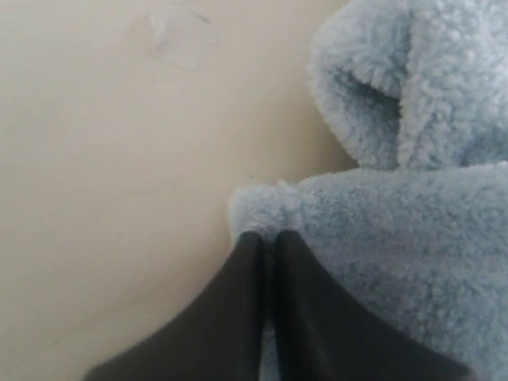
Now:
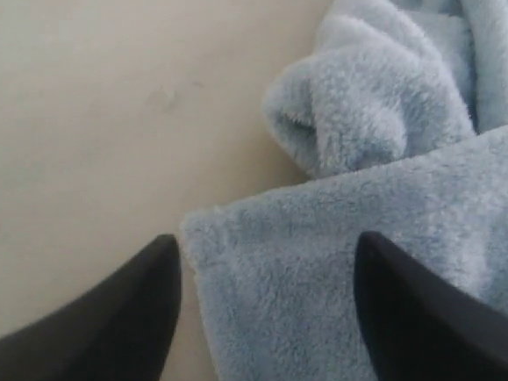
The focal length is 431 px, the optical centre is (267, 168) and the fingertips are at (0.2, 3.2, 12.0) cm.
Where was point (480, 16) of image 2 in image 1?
out of view
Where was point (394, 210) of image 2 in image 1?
out of view
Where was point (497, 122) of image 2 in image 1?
out of view
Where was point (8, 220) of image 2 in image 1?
out of view
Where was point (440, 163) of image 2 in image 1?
out of view
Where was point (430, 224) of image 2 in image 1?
out of view
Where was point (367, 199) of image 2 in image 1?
[482, 214]
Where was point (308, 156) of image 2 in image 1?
[368, 138]
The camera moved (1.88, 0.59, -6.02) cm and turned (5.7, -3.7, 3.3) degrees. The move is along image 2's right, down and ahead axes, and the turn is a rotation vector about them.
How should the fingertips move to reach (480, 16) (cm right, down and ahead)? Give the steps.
In image 1: out of view, so can't triangulate
Estimated depth ≈ 20.3 cm
Right of the camera = (x - centre x) * depth / focal length = (480 - 267) * 20.3 / 431 = 10.0 cm
Down from the camera = (y - centre y) * depth / focal length = (16 - 168) * 20.3 / 431 = -7.2 cm
From the fingertips = (right, down, depth) - fingertips = (10.0, -7.2, 20.3) - (0.2, 3.2, 12.0) = (9.8, -10.4, 8.3) cm
Would closing now pinch that exact spot? no
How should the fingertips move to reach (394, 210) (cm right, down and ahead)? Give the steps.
In image 1: out of view, so can't triangulate
Estimated depth ≈ 14.7 cm
Right of the camera = (x - centre x) * depth / focal length = (394 - 267) * 14.7 / 431 = 4.3 cm
Down from the camera = (y - centre y) * depth / focal length = (210 - 168) * 14.7 / 431 = 1.4 cm
From the fingertips = (right, down, depth) - fingertips = (4.3, 1.4, 14.7) - (0.2, 3.2, 12.0) = (4.1, -1.8, 2.7) cm
Would closing now pinch that exact spot? no
